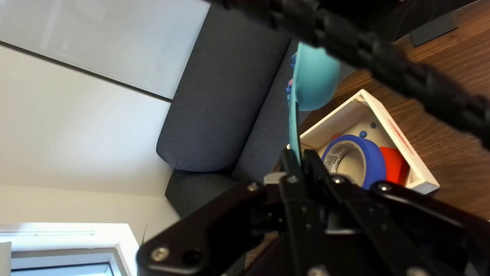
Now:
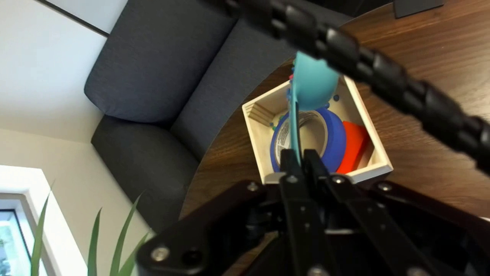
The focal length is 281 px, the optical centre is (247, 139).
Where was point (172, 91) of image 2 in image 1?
[229, 139]
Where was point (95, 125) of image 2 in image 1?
[167, 179]
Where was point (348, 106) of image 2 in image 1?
[383, 132]
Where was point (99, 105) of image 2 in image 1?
[169, 162]
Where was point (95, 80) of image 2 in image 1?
[164, 140]
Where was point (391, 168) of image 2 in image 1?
[436, 185]
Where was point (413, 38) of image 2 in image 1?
[435, 61]
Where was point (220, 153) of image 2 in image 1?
hidden
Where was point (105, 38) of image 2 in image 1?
[169, 103]
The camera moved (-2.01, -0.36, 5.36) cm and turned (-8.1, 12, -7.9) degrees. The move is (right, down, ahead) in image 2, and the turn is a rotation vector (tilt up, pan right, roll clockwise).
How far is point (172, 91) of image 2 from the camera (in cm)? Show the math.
Same point in image 1: (229, 139)
Lens distortion: small
With the camera's turn undone = (229, 139) rotated by (8.1, -12, 7.9) degrees = (171, 91)
Shift in x = 171 − 172 = -1 px, too small to triangulate
Depth ≈ 132.3 cm
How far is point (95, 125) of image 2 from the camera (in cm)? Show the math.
Same point in image 1: (167, 179)
Lens distortion: small
With the camera's turn undone = (167, 179) rotated by (8.1, -12, 7.9) degrees = (97, 124)
Shift in x = 97 − 95 = 2 px, too small to triangulate
Depth ≈ 151.9 cm
